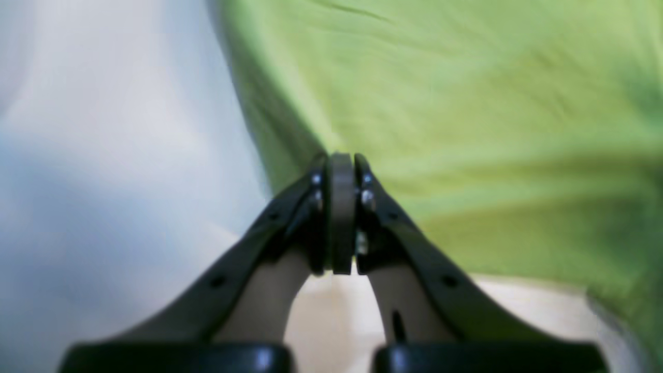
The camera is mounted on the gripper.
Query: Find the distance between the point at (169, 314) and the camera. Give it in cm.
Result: 5.4
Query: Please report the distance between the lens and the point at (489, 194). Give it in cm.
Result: 19.7
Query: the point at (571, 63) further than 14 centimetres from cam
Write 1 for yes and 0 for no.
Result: 1
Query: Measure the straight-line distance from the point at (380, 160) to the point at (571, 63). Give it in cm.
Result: 15.2
